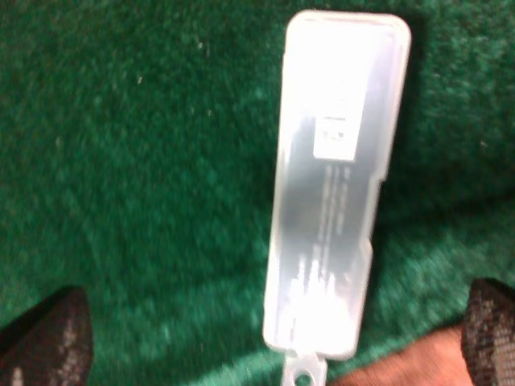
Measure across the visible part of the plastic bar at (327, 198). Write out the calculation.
Actual size ≈ 3.5 cm
Edge pixels: (274, 192), (377, 205)
Size in pixels = √((377 - 274)² + (205 - 192)²) = 104 px
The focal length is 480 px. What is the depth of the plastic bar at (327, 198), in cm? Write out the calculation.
Depth = focal length × actual size / size in pixels = 480 × 3.5 / 104 = 16.2 cm
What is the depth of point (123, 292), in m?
0.209
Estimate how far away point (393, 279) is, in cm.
18.7
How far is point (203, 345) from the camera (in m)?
0.214
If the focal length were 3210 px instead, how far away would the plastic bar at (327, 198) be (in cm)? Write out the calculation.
Depth = focal length × actual size / size in pixels = 3210 × 3.5 / 104 = 108.0 cm
